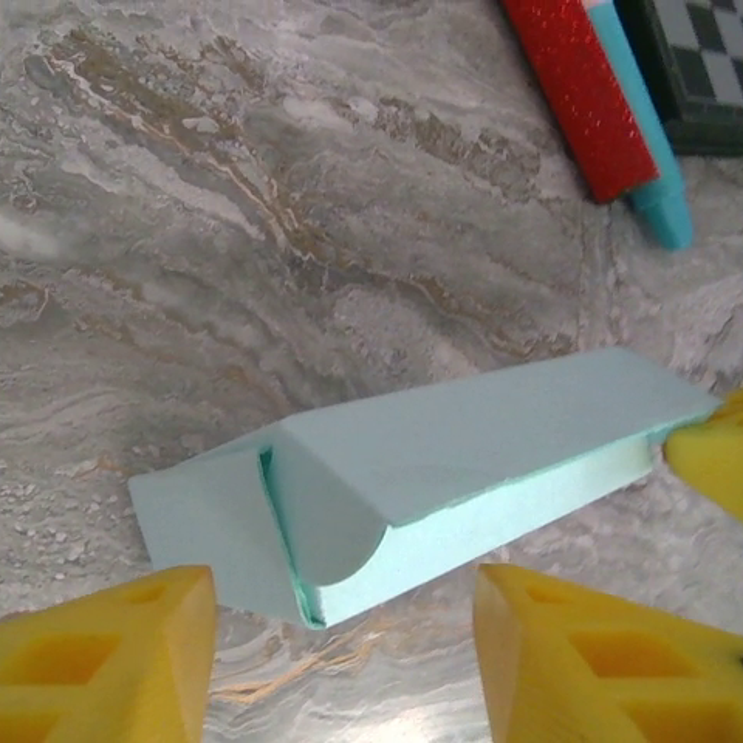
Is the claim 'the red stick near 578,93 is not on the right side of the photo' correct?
no
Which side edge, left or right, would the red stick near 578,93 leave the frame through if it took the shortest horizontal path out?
right
